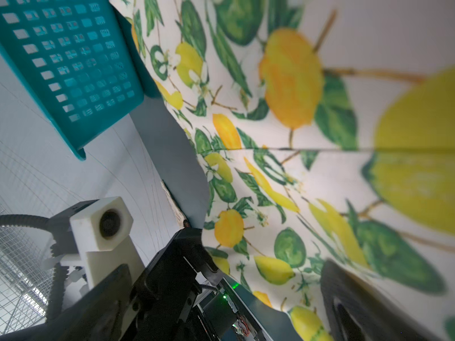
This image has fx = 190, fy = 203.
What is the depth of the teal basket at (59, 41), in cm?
18.5
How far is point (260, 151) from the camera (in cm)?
8.8
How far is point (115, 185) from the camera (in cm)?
56.0
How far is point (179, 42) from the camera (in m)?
0.098
